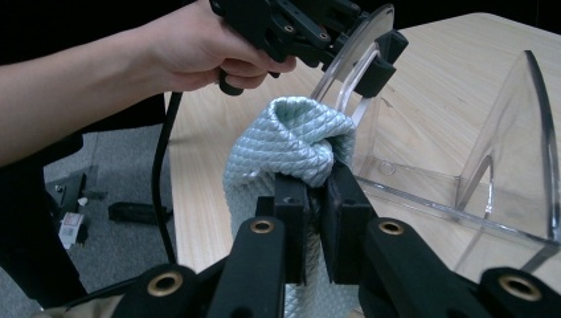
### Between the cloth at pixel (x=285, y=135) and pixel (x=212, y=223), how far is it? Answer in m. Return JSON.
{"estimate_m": 0.182}

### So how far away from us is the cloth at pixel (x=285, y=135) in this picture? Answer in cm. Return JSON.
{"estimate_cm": 8.6}

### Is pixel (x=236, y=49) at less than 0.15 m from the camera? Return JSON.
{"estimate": false}

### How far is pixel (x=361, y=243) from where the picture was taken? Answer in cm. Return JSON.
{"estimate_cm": 7.3}

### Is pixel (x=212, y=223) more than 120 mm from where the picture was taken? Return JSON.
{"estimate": true}

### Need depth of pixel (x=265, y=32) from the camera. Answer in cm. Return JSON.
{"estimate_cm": 17.1}

